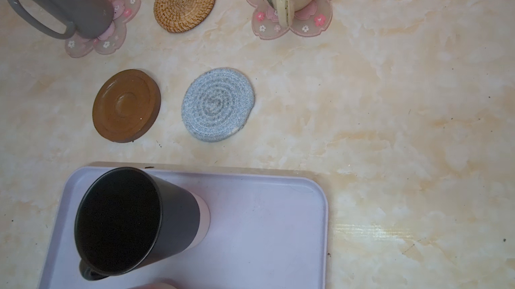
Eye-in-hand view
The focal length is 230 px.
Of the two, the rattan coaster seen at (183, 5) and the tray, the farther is the rattan coaster.
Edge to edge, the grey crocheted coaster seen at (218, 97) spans 10.8cm.
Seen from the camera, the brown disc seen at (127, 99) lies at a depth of 34.8cm.
